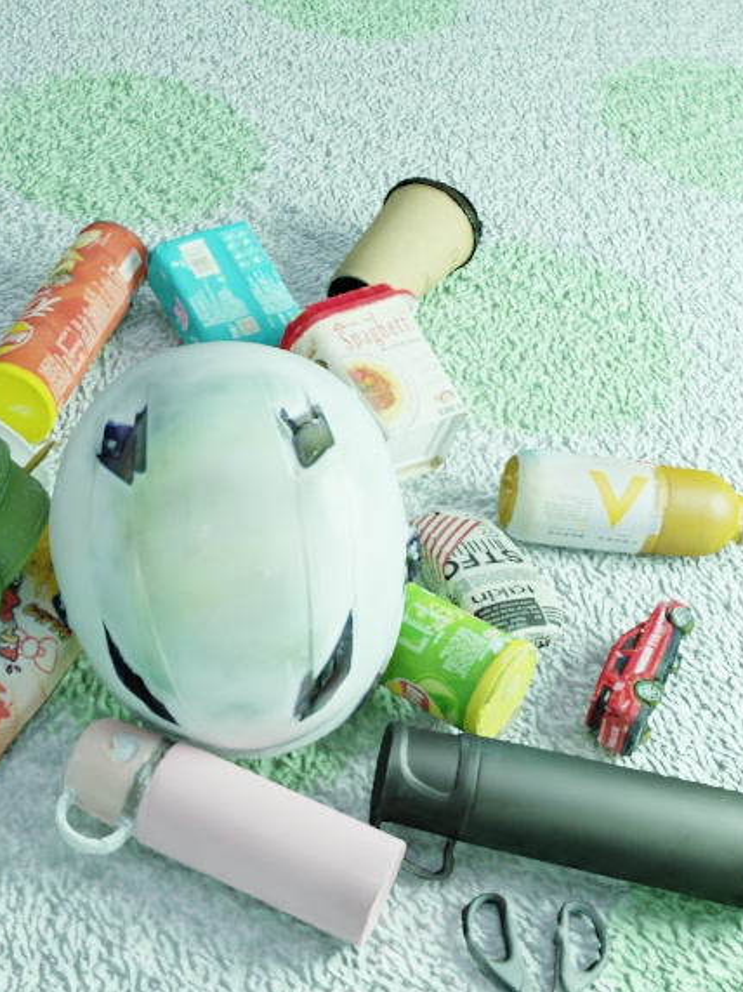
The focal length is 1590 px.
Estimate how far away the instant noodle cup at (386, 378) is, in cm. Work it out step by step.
Edge pixels: (307, 306), (444, 458)
Physical size across the view ≈ 15.3 cm
Size in the image = √((444 - 307)² + (458 - 306)²) = 205 px
Depth = focal length × physical size / size in the image = 1590 × 15.3 / 205 = 118.7 cm
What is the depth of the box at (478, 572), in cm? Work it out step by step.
Edge pixels: (412, 523), (563, 619)
Physical size across the view ≈ 12.2 cm
Size in the image = √((563 - 412)² + (619 - 523)²) = 179 px
Depth = focal length × physical size / size in the image = 1590 × 12.2 / 179 = 108.4 cm
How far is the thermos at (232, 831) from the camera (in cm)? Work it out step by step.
Edge pixels: (63, 774), (393, 886)
Physical size across the view ≈ 20.2 cm
Size in the image = √((393 - 63)² + (886 - 774)²) = 348 px
Depth = focal length × physical size / size in the image = 1590 × 20.2 / 348 = 92.3 cm
